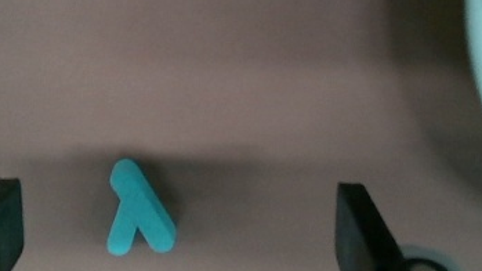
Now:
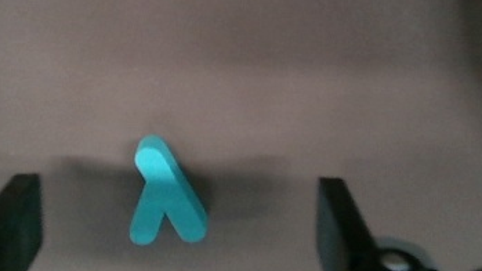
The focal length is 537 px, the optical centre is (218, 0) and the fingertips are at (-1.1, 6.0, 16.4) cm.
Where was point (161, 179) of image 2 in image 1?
[133, 198]
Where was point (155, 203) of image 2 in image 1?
[128, 219]
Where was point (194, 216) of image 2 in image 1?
[163, 229]
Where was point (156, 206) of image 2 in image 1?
[130, 221]
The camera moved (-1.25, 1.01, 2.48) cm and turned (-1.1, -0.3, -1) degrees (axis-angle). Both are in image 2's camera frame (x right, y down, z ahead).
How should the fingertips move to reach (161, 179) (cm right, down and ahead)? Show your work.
In image 1: (133, 198)
Lens distortion: small
Corrected for the turn = (133, 198) rotated by (1.1, 0.3, 1) degrees = (133, 185)
Parallax in x = 133 − 161 = -28 px
Pixels from centre = 133 − 218 = -85 px
Depth = (focal length × move right − pixels from centre × move ahead) ÷ parallax = (537 × (-1.25) − (-85) × 2.48) ÷ (-28) = (-671.25 − (-210.8)) ÷ (-28) = -460.45 ÷ (-28) = 16.4 cm
Right of the camera = (x − centre x) × depth ÷ focal length = (161 − 218) × 16.4 ÷ 537 = -1.7 cm
Down from the camera = (y − centre y) × depth ÷ focal length = (179 − 0) × 16.4 ÷ 537 = 5.5 cm
Offset = (right, down, depth) − fingertips = (-1.7, 5.5, 16.4) − (-1.1, 6.0, 16.4) = (-0.6, -0.5, 0.0) cm
Between the fingers? yes
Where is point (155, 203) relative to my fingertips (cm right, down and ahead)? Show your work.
In image 1: (128, 219)
Lens distortion: small
Corrected for the turn = (128, 219) rotated by (1.1, 0.3, 1) degrees = (128, 205)
Parallax in x = 128 − 155 = -27 px
Pixels from centre = 128 − 218 = -90 px
Depth = (focal length × move right − pixels from centre × move ahead) ÷ parallax = (537 × (-1.25) − (-90) × 2.48) ÷ (-27) = (-671.25 − (-223.2)) ÷ (-27) = -448.05 ÷ (-27) = 16.6 cm
Right of the camera = (x − centre x) × depth ÷ focal length = (155 − 218) × 16.6 ÷ 537 = -1.9 cm
Down from the camera = (y − centre y) × depth ÷ focal length = (203 − 0) × 16.6 ÷ 537 = 6.3 cm
Offset = (right, down, depth) − fingertips = (-1.9, 6.3, 16.6) − (-1.1, 6.0, 16.4) = (-0.8, 0.3, 0.2) cm
Between the fingers? yes
